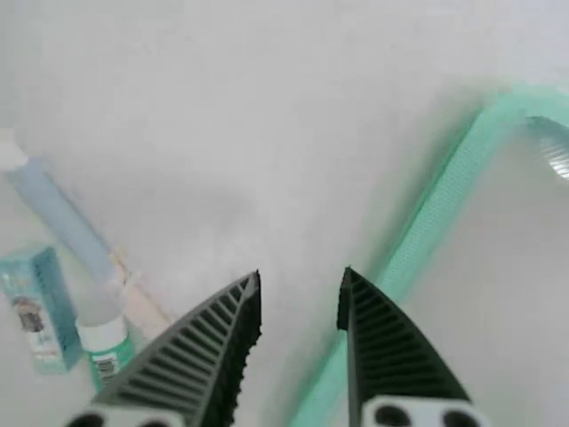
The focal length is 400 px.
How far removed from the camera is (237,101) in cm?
16.0

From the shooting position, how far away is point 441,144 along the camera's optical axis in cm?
16.3

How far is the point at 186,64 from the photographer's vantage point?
0.156m

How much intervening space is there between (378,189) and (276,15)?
0.079m

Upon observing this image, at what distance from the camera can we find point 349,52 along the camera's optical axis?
0.153 metres

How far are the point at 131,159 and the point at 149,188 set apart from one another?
0.014 meters

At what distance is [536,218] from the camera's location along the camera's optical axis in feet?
0.566

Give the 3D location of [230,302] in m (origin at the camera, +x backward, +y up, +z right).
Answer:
(-0.113, -0.024, -0.015)

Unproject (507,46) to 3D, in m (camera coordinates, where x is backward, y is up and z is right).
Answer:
(-0.152, 0.063, 0.083)

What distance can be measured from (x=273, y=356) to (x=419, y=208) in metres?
0.098

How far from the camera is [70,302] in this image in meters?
0.186

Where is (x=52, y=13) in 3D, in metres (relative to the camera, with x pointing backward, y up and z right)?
(-0.151, 0.076, -0.088)

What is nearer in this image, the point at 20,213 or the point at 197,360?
the point at 197,360

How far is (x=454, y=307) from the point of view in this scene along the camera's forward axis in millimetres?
186

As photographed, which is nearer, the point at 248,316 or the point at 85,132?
the point at 248,316

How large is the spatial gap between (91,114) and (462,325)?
0.616ft

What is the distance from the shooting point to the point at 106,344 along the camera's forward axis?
182mm

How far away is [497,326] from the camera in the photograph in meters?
0.189

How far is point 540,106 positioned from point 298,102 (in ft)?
0.312

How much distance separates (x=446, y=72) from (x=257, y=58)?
0.073m

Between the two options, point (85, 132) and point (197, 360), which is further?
point (85, 132)
